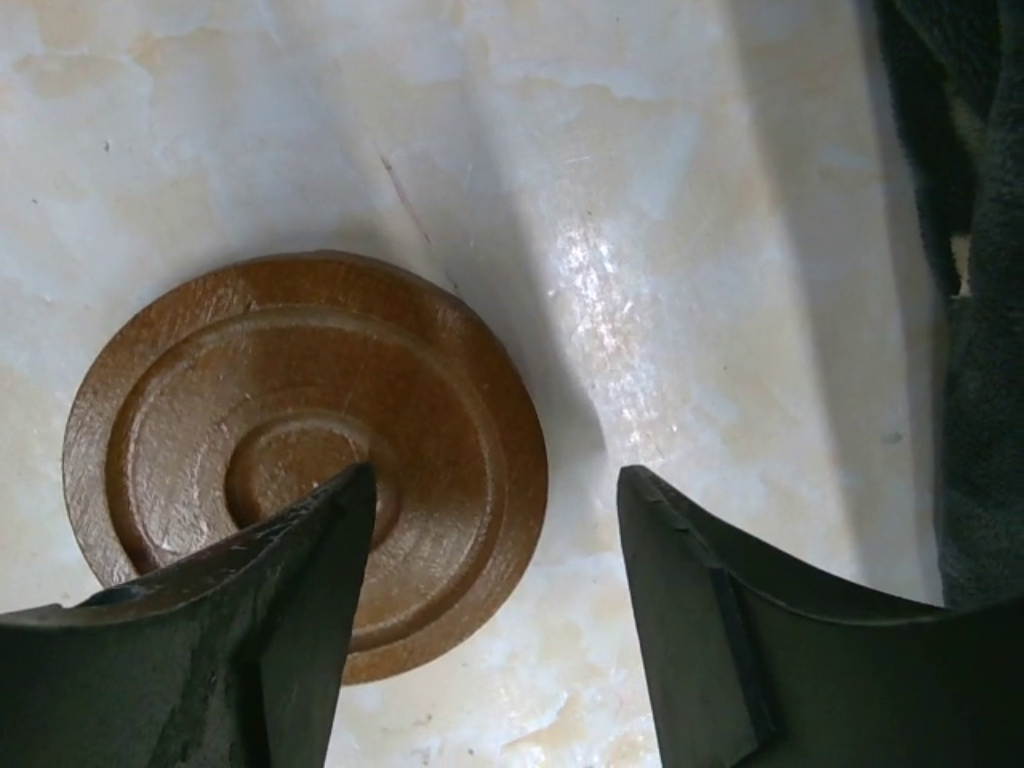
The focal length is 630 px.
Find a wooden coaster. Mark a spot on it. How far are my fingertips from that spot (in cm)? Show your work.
Where the fingertips would meet: pixel (496, 474), depth ≈ 14.9 cm
Wooden coaster: pixel (276, 372), depth ≈ 13.8 cm
Forward = object depth - fingertip depth = 13.8 - 14.9 = -1.1 cm
Right of the fingertips ≈ -4.8 cm
Down from the fingertips ≈ -2.4 cm
Distance = sqrt(forward^2 + right^2 + down^2) = sqrt((-1.1)^2 + (-4.8)^2 + (-2.4)^2) = 5.5 cm
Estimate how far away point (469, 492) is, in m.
0.151
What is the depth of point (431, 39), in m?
0.130
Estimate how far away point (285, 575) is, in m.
0.089
